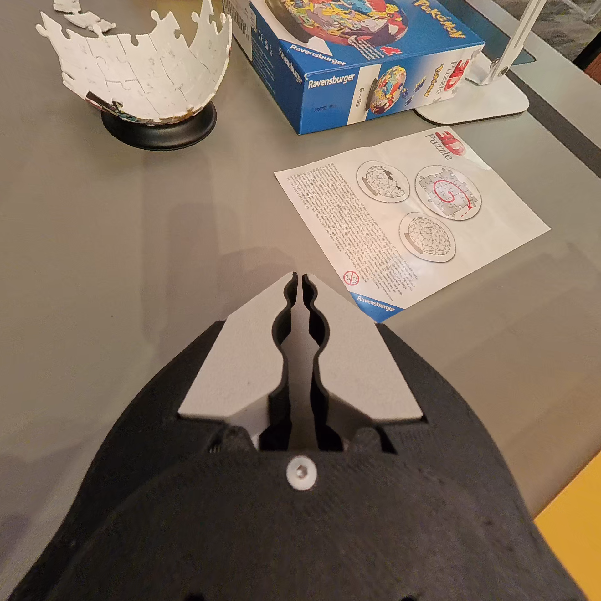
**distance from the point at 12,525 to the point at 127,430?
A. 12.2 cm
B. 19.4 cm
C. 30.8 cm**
A

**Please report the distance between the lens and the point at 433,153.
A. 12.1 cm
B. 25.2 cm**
B

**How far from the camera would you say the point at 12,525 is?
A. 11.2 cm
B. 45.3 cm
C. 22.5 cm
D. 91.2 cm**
A

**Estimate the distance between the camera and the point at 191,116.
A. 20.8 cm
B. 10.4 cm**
A

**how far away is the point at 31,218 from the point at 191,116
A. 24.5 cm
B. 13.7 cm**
B

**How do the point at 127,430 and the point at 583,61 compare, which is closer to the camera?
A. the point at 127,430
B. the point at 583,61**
A

